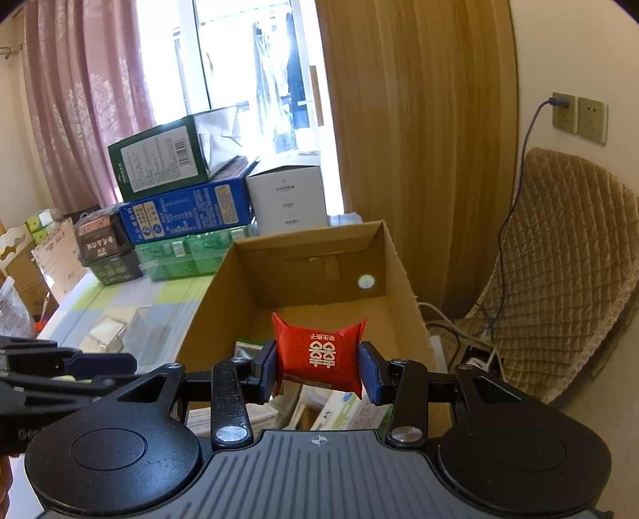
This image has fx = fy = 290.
1. Depth to the surface at (394, 425), please. Use cm.
approximately 6.1 centimeters
2. Estimate, in the real 3D scene, the distance from the surface at (392, 385) to the surface at (337, 52). Use cm.
approximately 65.1 centimeters
3. camera to the surface at (497, 357) distance pls
Use cm.
approximately 63.4 centimeters
4. What depth does the camera see the surface at (392, 385) at in cm?
approximately 9.2 centimeters
5. Tell me the distance from the camera to the surface at (440, 60). Use cm.
approximately 50.2 centimeters
